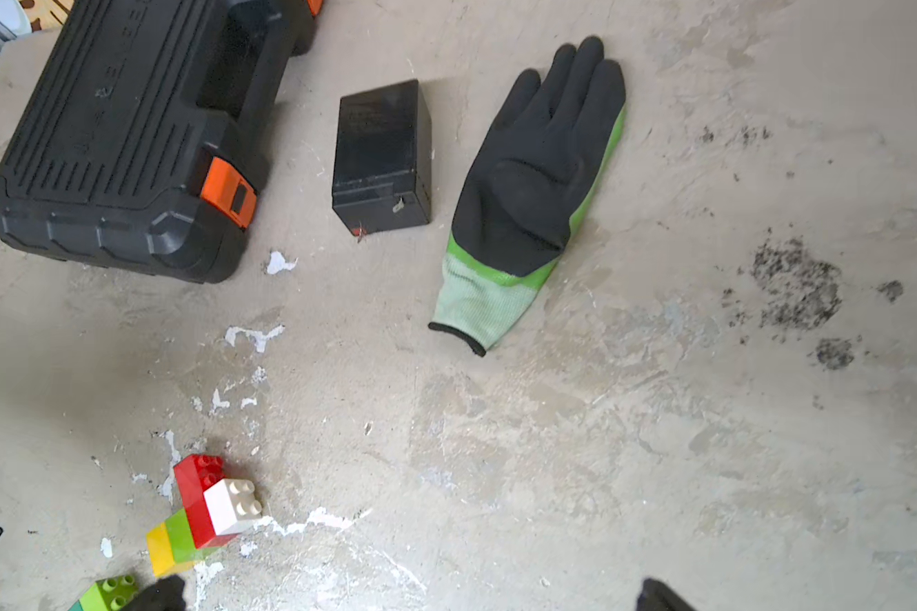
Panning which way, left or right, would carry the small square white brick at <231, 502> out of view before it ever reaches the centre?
right
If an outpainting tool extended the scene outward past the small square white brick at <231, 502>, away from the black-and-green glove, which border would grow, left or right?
left
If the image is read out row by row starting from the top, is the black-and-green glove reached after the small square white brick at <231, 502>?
no
